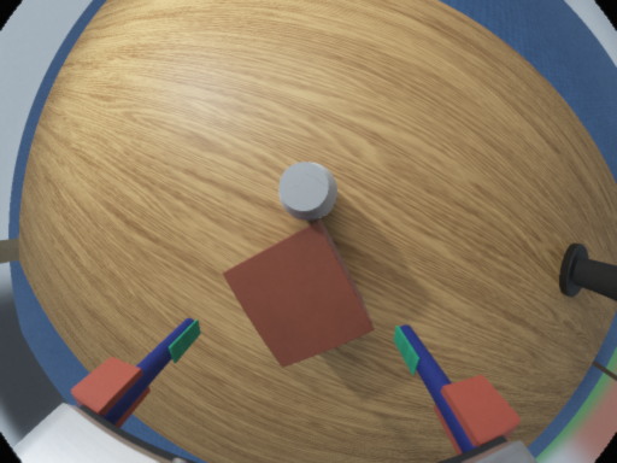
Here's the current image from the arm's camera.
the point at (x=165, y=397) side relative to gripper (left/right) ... Left.
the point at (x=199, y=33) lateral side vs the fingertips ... Left.
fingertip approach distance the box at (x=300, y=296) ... 48mm.
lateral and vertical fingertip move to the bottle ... 6mm to the right, then 72mm up.
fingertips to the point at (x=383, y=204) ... 80mm to the right, then 65mm up, then 125mm forward.
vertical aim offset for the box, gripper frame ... 2mm up.
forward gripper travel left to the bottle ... 38mm.
